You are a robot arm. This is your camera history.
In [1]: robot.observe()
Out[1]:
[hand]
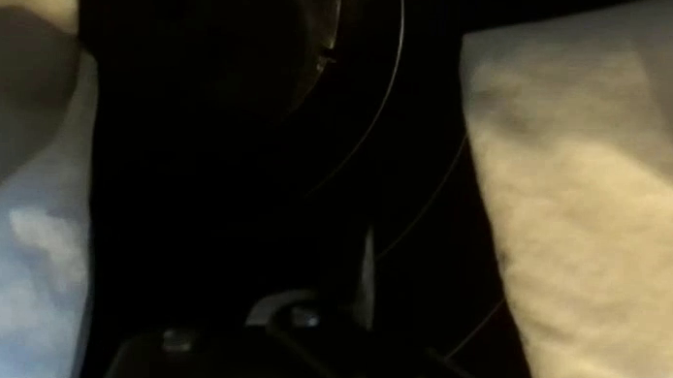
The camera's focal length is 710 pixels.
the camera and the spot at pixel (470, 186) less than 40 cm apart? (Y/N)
Y
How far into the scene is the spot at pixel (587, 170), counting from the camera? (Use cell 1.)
approximately 16.0 cm
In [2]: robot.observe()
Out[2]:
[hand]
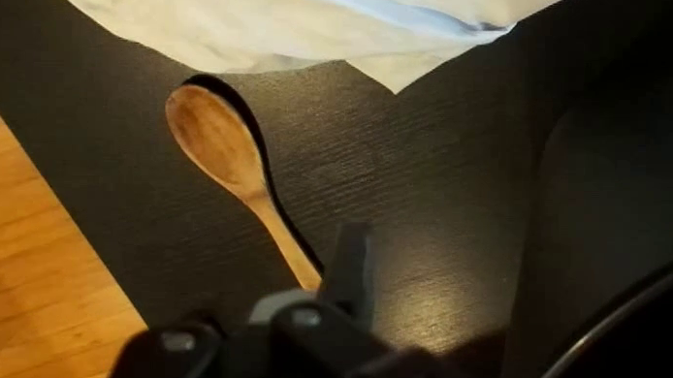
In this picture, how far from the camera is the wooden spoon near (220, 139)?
approximately 47.6 cm
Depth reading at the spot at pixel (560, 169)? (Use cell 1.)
approximately 16.3 cm
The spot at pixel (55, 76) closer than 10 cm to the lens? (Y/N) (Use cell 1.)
N
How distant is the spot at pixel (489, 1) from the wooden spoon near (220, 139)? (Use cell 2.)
approximately 20.6 cm
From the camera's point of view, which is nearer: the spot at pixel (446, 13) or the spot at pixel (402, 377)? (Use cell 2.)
the spot at pixel (402, 377)
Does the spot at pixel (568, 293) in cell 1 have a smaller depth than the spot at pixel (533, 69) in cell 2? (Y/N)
Y
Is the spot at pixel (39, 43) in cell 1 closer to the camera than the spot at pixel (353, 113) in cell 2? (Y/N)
Y
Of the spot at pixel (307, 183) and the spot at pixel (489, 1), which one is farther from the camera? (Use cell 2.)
the spot at pixel (307, 183)
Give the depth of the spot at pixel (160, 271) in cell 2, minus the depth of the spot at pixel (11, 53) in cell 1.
37.3 cm
